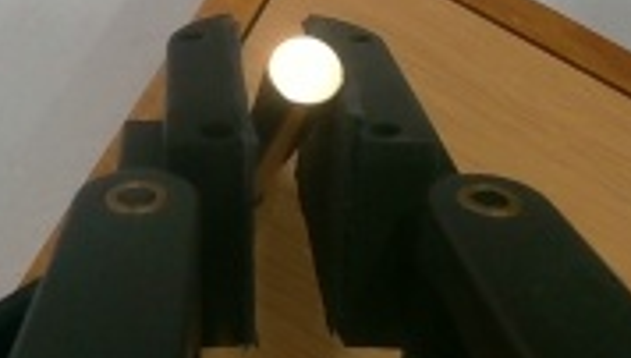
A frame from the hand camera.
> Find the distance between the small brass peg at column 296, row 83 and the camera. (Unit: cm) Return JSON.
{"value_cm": 9.0}
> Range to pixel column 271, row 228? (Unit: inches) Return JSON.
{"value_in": 4.8}
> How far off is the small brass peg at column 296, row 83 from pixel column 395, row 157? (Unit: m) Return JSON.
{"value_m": 0.017}
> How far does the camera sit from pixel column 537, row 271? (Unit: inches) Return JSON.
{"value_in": 2.7}
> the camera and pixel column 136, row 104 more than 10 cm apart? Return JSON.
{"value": true}
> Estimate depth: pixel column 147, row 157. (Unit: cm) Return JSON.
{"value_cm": 8.6}
